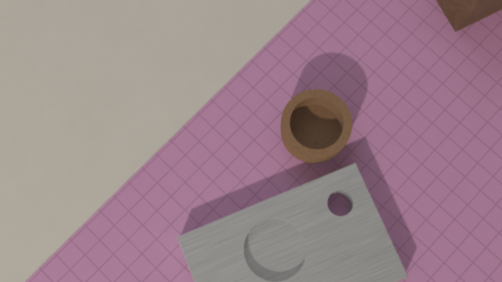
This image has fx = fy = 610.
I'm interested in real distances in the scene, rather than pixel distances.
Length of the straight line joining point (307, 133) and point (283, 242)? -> 58 mm
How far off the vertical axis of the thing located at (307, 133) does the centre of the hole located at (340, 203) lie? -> 41 mm
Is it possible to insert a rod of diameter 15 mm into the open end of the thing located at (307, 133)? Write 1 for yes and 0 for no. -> 1
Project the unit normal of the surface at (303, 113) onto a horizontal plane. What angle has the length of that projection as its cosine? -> 89°
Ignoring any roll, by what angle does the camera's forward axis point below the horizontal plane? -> 78°
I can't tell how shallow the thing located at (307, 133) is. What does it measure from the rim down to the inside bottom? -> 13 mm
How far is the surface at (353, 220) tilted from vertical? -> 90°
